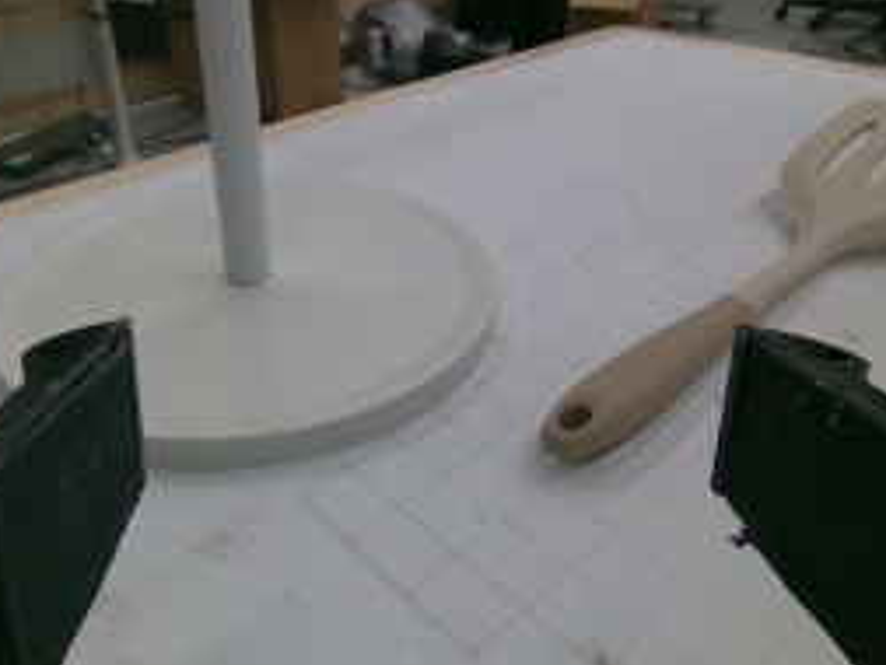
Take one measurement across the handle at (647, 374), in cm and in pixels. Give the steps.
Actual span ≈ 2.1 cm
Opposite edges: (629, 350), (667, 400)
Apparent span = √((667 - 629)² + (400 - 350)²) = 63 px
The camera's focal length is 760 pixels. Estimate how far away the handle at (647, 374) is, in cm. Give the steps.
Depth = focal length · actual span / apparent span = 760 · 2.1 / 63 = 25.3 cm
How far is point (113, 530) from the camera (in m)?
0.088
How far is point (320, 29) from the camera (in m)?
2.291
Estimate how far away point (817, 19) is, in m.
3.260
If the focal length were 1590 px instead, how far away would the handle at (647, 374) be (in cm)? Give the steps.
Depth = focal length · actual span / apparent span = 1590 · 2.1 / 63 = 53.0 cm
